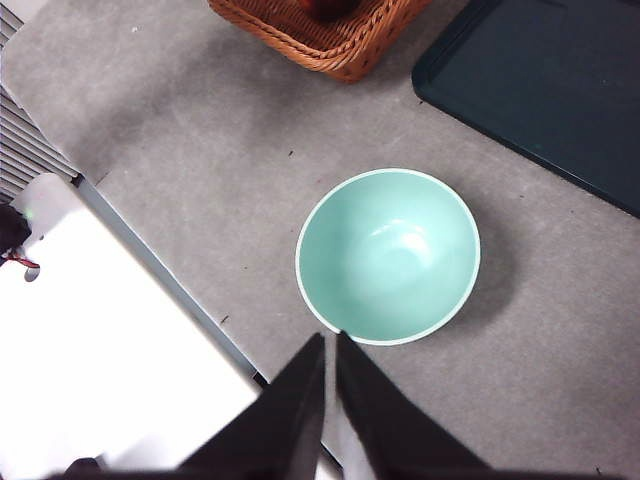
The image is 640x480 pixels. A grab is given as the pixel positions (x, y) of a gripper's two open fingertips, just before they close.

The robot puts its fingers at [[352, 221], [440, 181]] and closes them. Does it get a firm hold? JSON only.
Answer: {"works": false, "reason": "slips"}

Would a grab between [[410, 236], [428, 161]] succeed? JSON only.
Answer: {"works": true}

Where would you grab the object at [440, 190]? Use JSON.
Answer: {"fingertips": [[384, 246], [406, 160]]}

